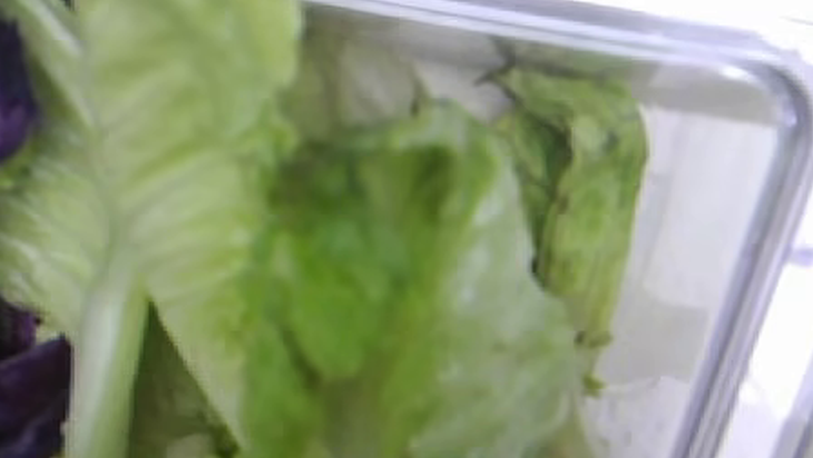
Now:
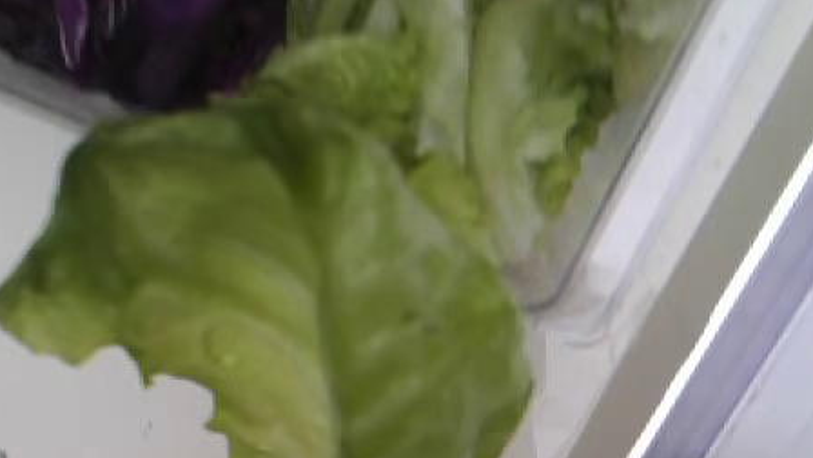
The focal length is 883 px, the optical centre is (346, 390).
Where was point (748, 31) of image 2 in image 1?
[718, 415]
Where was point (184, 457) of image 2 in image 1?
out of view
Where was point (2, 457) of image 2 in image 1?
out of view
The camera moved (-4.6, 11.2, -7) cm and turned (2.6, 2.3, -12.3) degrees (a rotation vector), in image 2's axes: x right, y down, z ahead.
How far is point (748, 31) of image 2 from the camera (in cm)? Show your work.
In image 1: (718, 415)
Lens distortion: small
Without the rotation = (718, 415) rotated by (-2.6, -2.3, 12.3) degrees = (661, 528)
Disparity in y = 528 − 31 = 497 px
Pixels from centre = 528 − 390 = 138 px
Depth = (focal length × move down − pixels from centre × move ahead) / disparity = (883 × 11.2 − 138 × (-7)) / 497 = (9889.6 − (-966)) / 497 = 10855.6 / 497 = 21.8 cm
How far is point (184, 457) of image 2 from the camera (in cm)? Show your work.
In image 1: out of view, so can't triangulate
Estimated depth ≈ 27.4 cm
